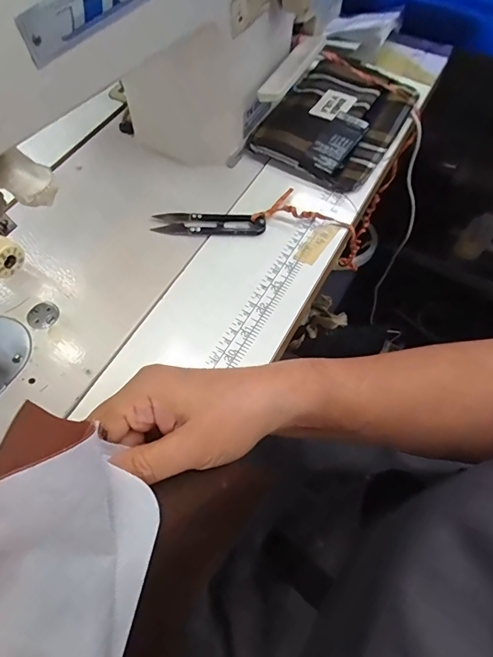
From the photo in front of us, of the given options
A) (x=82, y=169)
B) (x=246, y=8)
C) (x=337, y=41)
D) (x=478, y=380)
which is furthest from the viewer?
(x=337, y=41)

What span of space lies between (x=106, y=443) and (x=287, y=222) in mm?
256

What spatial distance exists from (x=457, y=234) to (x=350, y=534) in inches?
35.34

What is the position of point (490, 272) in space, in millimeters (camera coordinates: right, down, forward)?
(570, -131, 977)

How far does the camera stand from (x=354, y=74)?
46.6 cm

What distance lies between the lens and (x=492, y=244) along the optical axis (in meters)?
1.009

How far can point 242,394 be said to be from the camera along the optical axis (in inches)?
9.61

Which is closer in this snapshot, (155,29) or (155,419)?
(155,419)

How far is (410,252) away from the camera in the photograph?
1.021 m

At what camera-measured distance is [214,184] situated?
0.435 meters

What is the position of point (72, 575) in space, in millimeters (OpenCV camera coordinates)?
(-88, 124, 211)

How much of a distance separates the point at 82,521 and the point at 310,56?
42.6 cm

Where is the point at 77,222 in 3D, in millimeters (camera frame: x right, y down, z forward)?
(-164, -102, 406)

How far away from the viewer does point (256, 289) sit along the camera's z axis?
1.165 feet

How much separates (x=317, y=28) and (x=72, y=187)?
0.298 meters

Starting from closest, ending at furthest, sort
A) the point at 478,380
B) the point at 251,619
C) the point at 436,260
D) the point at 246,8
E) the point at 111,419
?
the point at 111,419 < the point at 478,380 < the point at 246,8 < the point at 251,619 < the point at 436,260

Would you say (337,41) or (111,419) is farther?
(337,41)

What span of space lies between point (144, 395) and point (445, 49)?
1.925 ft

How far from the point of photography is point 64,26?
20.8cm

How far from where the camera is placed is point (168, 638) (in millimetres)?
369

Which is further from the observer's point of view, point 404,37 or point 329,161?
point 404,37

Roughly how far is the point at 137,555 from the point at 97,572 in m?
0.020

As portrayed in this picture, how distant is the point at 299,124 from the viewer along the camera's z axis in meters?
0.433
